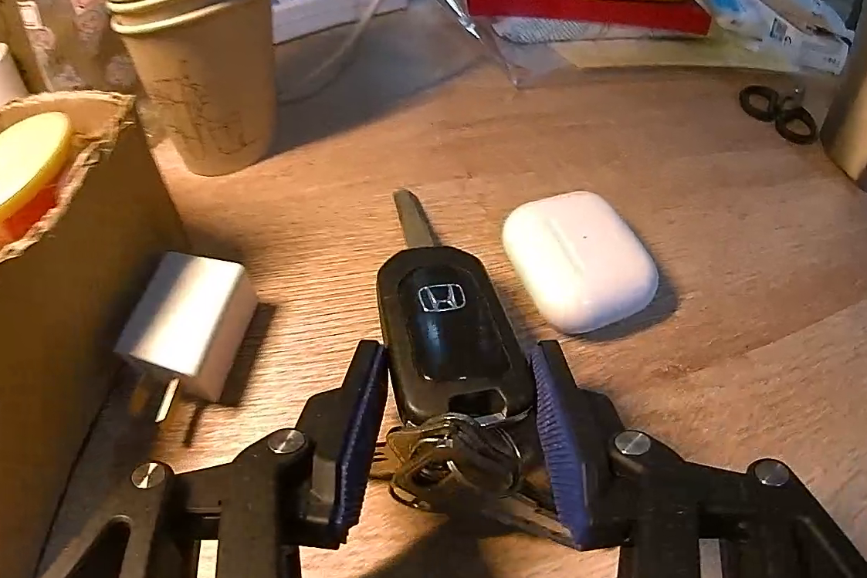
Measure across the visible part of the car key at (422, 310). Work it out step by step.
Physical size ≈ 3.2 cm
Endpoints: (380, 319), (497, 297)
Size in pixels = √((497 − 380)² + (319 − 297)²) = 119 px
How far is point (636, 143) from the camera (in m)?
0.227
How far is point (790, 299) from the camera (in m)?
0.161
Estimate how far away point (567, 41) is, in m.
0.290
